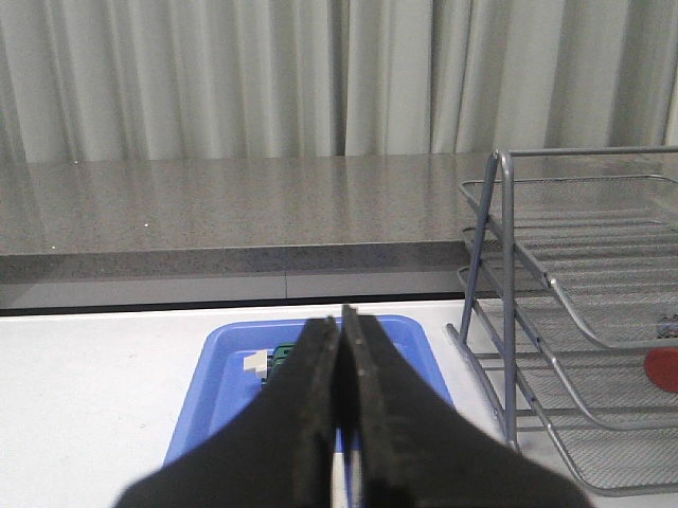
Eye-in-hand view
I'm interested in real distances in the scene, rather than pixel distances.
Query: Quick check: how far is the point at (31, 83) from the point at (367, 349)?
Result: The distance is about 1349 millimeters.
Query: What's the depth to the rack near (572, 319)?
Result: Roughly 376 millimeters from the viewpoint.
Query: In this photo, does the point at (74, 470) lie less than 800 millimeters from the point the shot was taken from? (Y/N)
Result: Y.
